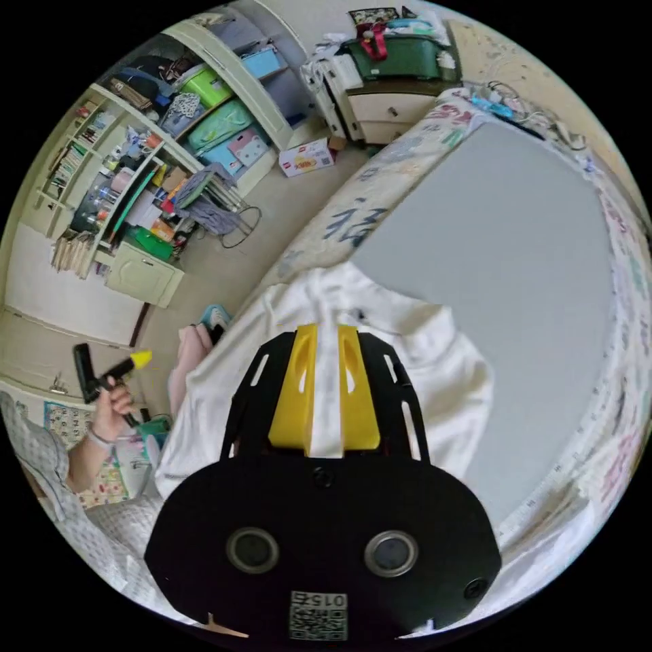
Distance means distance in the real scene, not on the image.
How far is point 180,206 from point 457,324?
126.9cm

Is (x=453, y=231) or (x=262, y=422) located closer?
(x=262, y=422)

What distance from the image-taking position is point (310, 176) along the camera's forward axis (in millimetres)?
1003

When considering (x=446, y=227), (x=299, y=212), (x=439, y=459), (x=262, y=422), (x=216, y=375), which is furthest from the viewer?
(x=299, y=212)

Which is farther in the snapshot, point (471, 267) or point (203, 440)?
point (203, 440)

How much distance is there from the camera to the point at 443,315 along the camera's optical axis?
0.654 ft

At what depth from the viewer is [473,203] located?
208 mm

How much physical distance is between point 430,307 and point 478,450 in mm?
180

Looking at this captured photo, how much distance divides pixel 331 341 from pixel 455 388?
0.523ft

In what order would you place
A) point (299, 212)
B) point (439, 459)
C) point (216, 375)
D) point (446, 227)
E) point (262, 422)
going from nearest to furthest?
point (262, 422) < point (439, 459) < point (446, 227) < point (216, 375) < point (299, 212)

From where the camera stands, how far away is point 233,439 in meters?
0.060

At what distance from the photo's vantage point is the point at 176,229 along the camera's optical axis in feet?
4.055

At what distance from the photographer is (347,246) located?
28.1 cm

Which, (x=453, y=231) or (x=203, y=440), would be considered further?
(x=203, y=440)

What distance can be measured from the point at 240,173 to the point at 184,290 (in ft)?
3.376

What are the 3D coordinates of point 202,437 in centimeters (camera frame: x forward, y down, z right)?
(29.0, 20.4, -23.5)

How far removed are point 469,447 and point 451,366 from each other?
9.8cm

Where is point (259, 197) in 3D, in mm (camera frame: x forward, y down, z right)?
(1137, -960, -465)

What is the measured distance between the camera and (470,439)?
0.157 m

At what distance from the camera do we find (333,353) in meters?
0.240

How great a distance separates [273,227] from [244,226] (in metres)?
0.274

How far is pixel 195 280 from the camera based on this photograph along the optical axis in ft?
3.956

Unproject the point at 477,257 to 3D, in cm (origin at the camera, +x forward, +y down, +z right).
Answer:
(19.5, -9.8, 20.4)
